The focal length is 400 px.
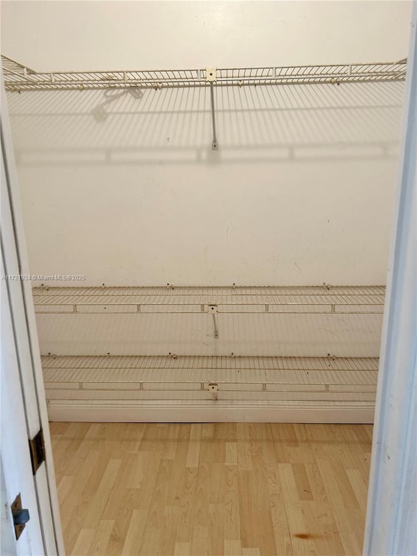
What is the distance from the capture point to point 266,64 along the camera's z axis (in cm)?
189

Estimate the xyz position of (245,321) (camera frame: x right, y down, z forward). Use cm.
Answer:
(21, 24, 221)

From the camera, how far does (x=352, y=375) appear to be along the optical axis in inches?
87.7

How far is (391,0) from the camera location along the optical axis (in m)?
1.79

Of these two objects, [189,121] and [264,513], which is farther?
[189,121]

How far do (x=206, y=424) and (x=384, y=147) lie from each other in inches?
67.9

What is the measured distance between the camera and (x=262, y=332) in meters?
2.21

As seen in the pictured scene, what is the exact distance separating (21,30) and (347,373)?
2409mm

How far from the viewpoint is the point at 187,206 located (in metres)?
2.06

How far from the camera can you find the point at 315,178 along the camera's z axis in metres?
2.00

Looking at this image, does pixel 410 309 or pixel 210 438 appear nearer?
pixel 410 309

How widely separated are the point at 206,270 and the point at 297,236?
51cm

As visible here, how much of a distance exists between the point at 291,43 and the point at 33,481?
77.9 inches

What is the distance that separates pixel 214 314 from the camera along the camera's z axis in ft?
6.93

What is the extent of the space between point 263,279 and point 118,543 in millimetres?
1344

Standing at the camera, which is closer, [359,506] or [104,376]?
[359,506]

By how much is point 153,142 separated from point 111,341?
1.11 metres

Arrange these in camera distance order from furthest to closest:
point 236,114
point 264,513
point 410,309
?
point 236,114 > point 264,513 > point 410,309

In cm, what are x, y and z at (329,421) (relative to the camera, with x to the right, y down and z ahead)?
(68, 80, 224)

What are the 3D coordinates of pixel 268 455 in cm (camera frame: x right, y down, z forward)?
(30, 88, 199)

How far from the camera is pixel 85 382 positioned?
2258 millimetres

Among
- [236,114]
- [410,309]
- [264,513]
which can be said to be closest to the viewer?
[410,309]

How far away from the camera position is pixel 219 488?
179 cm
